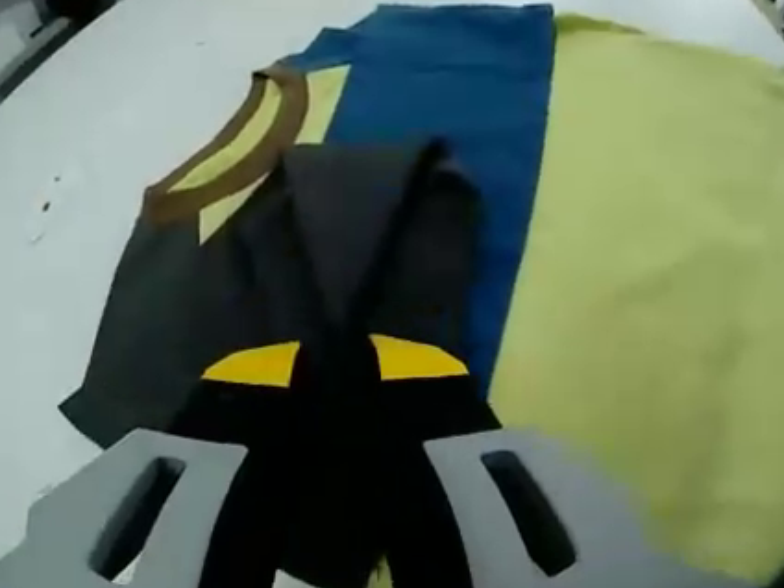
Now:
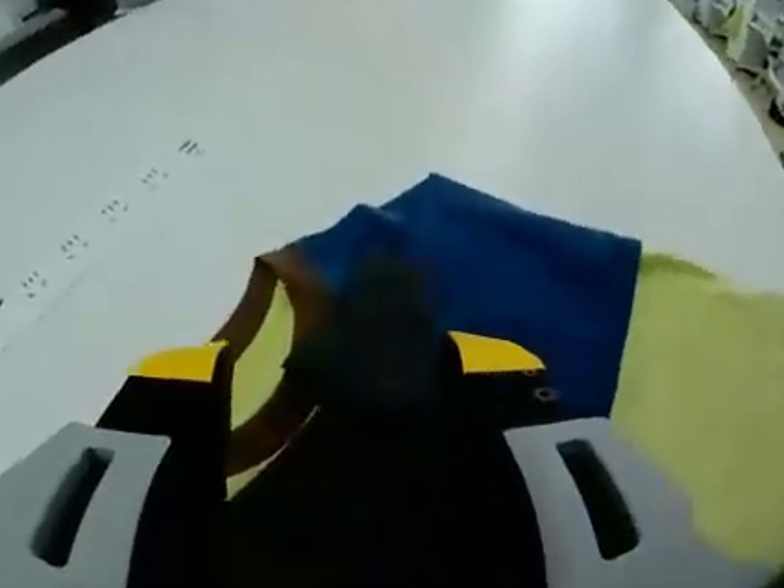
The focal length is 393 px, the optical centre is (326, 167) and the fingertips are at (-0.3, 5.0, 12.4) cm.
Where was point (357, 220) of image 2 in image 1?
[323, 38]
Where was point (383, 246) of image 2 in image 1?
[343, 45]
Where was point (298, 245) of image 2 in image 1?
[283, 60]
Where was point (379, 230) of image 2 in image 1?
[339, 37]
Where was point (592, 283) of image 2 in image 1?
[512, 36]
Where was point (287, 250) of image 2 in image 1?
[276, 64]
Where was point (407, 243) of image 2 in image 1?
[360, 40]
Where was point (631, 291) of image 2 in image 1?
[548, 36]
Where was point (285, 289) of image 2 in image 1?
[274, 83]
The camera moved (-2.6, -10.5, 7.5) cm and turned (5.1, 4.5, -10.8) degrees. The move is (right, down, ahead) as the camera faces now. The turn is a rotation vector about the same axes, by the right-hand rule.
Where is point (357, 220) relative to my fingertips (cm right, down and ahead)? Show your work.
Same point in image 1: (323, 38)
Lens distortion: small
Without the rotation = (323, 38) rotated by (-5.1, -4.5, 10.8) degrees = (313, 74)
Disparity in y = 74 - 220 = -146 px
Pixels from centre = 74 - 167 = -93 px
Depth = (focal length * move down - pixels from centre * move ahead) / disparity = (393 * (-10.5) - (-93) * 7.5) / (-146) = (-4126.5 - (-697.5)) / (-146) = -3429 / (-146) = 23.5 cm
Right of the camera = (x - centre x) * depth / focal length = (357 - 326) * 23.5 / 393 = 1.9 cm
Down from the camera = (y - centre y) * depth / focal length = (220 - 167) * 23.5 / 393 = 3.2 cm
From the fingertips = (right, down, depth) - fingertips = (1.9, 3.2, 23.5) - (-0.3, 5.0, 12.4) = (2.2, -1.8, 11.1) cm
Between the fingers? no
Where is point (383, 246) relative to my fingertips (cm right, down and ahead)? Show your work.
Same point in image 1: (343, 45)
Lens distortion: small
Without the rotation = (343, 45) rotated by (-5.1, -4.5, 10.8) degrees = (331, 85)
Disparity in y = 85 - 246 = -161 px
Pixels from centre = 85 - 167 = -82 px
Depth = (focal length * move down - pixels from centre * move ahead) / disparity = (393 * (-10.5) - (-82) * 7.5) / (-161) = (-4126.5 - (-615)) / (-161) = -3511.5 / (-161) = 21.8 cm
Right of the camera = (x - centre x) * depth / focal length = (383 - 326) * 21.8 / 393 = 3.2 cm
Down from the camera = (y - centre y) * depth / focal length = (246 - 167) * 21.8 / 393 = 4.4 cm
From the fingertips = (right, down, depth) - fingertips = (3.2, 4.4, 21.8) - (-0.3, 5.0, 12.4) = (3.5, -0.6, 9.4) cm
Between the fingers? no
